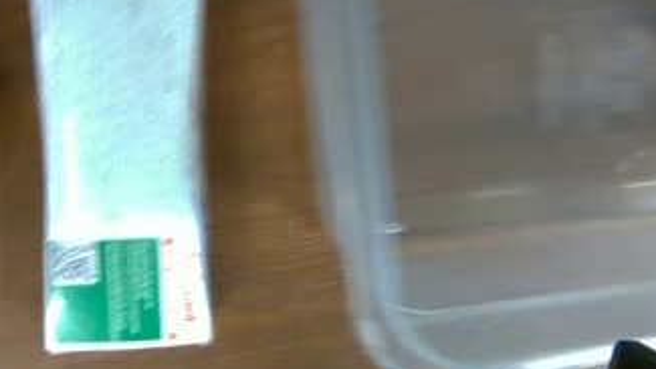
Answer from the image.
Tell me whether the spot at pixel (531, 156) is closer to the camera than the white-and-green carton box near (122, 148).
no
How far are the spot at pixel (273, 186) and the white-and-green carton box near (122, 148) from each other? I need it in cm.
6.1 cm
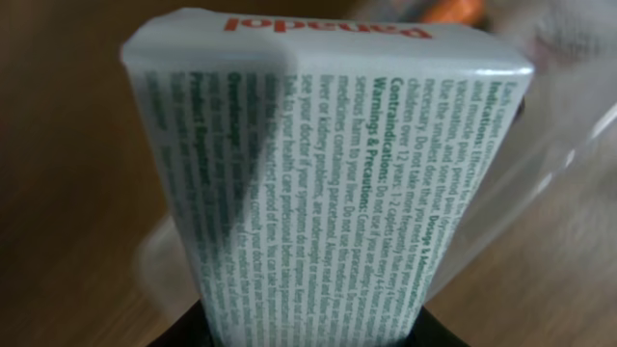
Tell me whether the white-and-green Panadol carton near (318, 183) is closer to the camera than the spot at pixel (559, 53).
yes
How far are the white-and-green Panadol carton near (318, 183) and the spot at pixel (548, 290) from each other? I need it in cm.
30.2 cm
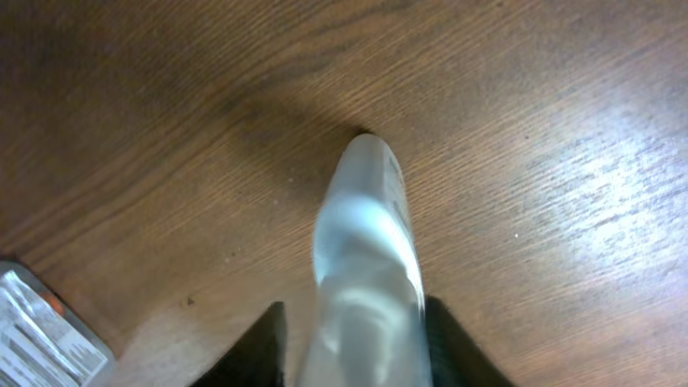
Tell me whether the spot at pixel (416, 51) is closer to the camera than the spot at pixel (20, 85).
yes
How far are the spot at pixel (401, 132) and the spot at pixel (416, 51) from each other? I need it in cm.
4.0 cm
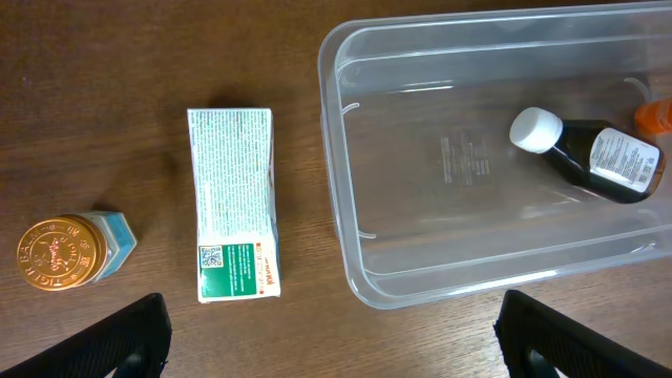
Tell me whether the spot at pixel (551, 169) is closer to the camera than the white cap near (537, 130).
no
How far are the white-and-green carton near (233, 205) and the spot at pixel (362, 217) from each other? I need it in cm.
9.5 cm
